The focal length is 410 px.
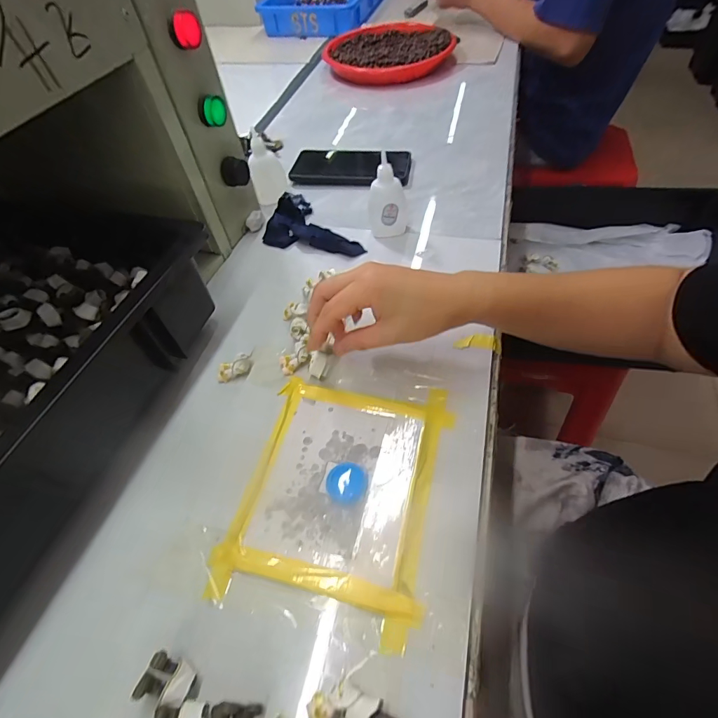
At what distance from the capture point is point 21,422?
0.307m

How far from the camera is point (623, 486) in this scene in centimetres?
44.4

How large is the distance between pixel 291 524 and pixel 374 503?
0.199ft

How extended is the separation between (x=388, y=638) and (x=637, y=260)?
79.9 cm

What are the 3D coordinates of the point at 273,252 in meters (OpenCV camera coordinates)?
(-0.104, -0.129, 0.491)

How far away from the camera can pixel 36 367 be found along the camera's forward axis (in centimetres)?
33.3

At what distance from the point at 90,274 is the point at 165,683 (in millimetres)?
357

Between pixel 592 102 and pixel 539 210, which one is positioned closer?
pixel 539 210

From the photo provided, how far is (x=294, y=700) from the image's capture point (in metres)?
0.242

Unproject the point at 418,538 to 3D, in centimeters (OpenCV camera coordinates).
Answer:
(4.1, 12.2, 28.7)

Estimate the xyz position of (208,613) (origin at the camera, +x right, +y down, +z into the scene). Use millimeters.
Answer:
(-98, 165, 275)

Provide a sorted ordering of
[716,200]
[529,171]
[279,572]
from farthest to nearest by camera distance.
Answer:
1. [529,171]
2. [716,200]
3. [279,572]

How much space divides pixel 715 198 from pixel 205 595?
94.0 centimetres

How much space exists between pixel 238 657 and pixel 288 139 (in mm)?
680

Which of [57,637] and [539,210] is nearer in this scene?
[57,637]

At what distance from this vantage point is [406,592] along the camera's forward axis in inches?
10.60

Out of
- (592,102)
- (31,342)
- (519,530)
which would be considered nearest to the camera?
(31,342)

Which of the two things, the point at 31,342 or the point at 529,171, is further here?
the point at 529,171

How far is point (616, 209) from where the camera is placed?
734 millimetres

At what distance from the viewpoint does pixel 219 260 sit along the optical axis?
48.2 cm

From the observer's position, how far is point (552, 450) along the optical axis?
18.88 inches

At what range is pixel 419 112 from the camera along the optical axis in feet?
2.165

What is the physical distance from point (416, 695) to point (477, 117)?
68.8 cm
